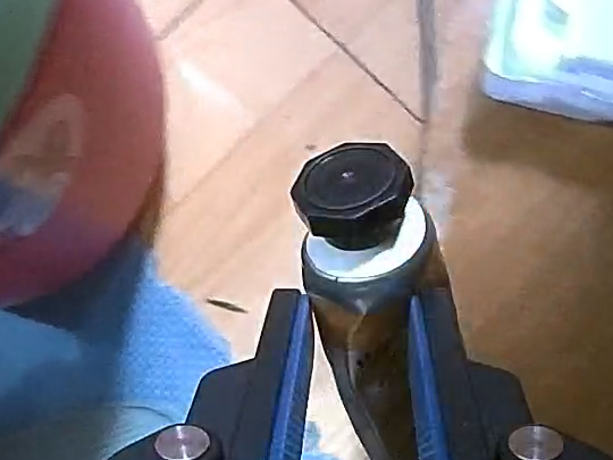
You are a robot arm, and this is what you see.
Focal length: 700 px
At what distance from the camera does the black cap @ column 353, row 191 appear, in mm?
The depth of the black cap @ column 353, row 191 is 110mm.
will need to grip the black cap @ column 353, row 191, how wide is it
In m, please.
From the image, the width of the black cap @ column 353, row 191 is estimated at 0.018m.
